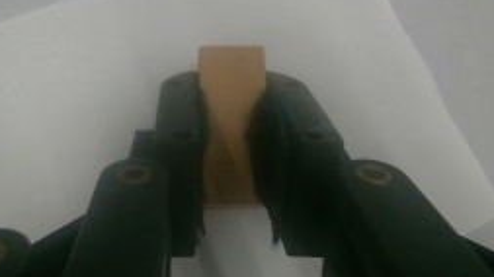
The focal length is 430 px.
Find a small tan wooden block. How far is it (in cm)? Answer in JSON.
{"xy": [231, 65], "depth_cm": 9.4}
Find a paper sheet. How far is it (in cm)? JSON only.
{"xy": [6, 112], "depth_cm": 11.2}
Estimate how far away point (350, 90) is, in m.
0.122
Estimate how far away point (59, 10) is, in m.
0.123
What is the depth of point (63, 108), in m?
0.114
